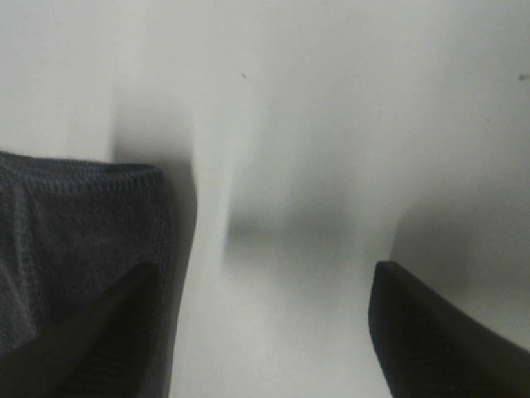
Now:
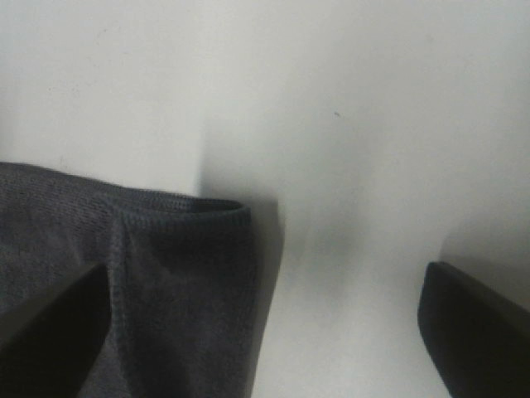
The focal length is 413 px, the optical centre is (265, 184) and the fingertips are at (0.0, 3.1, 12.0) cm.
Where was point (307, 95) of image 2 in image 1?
[215, 58]
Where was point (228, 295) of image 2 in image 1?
[144, 254]
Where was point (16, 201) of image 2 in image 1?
out of view
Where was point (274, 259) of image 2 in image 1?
[190, 216]
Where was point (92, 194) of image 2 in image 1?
out of view
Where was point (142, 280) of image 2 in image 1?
[52, 245]
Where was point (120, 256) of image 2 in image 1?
[26, 222]
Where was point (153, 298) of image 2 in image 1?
[66, 262]
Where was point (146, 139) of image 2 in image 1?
[53, 107]
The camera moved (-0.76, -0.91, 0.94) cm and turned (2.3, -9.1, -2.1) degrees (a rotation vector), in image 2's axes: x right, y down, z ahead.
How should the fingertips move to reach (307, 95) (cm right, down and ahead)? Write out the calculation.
Same point in image 1: (215, 58)
Lens distortion: small
Without the rotation = (215, 58) rotated by (-2.3, 9.1, 2.1) degrees = (285, 76)
Disparity in x = 285 − 307 = -22 px
Pixels from centre = 285 − 265 = 20 px
Depth = (focal length × move right − pixels from centre × move ahead) ÷ disparity = (413 × (-0.76) − 20 × 0.94) ÷ (-22) = (-313.88 − 18.8) ÷ (-22) = -332.68 ÷ (-22) = 15.1 cm
Right of the camera = (x − centre x) × depth ÷ focal length = (307 − 265) × 15.1 ÷ 413 = 1.5 cm
Down from the camera = (y − centre y) × depth ÷ focal length = (95 − 184) × 15.1 ÷ 413 = -3.3 cm
From the fingertips = (right, down, depth) − fingertips = (1.5, -3.3, 15.1) − (0.0, 3.1, 12.0) = (1.5, -6.4, 3.1) cm
Between the fingers? no
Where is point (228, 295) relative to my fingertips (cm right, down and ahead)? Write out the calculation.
Same point in image 1: (144, 254)
Lens distortion: small
Without the rotation = (144, 254) rotated by (-2.3, 9.1, 2.1) degrees = (209, 265)
Disparity in y = 265 − 295 = -30 px
Pixels from centre = 265 − 184 = 81 px
Depth = (focal length × move down − pixels from centre × move ahead) ÷ disparity = (413 × (-0.91) − 81 × 0.94) ÷ (-30) = (-375.83 − 76.14) ÷ (-30) = -451.97 ÷ (-30) = 15.1 cm
Right of the camera = (x − centre x) × depth ÷ focal length = (228 − 265) × 15.1 ÷ 413 = -1.4 cm
Down from the camera = (y − centre y) × depth ÷ focal length = (295 − 184) × 15.1 ÷ 413 = 4.1 cm
From the fingertips = (right, down, depth) − fingertips = (-1.4, 4.1, 15.1) − (0.0, 3.1, 12.0) = (-1.4, 1.0, 3.1) cm
Between the fingers? no
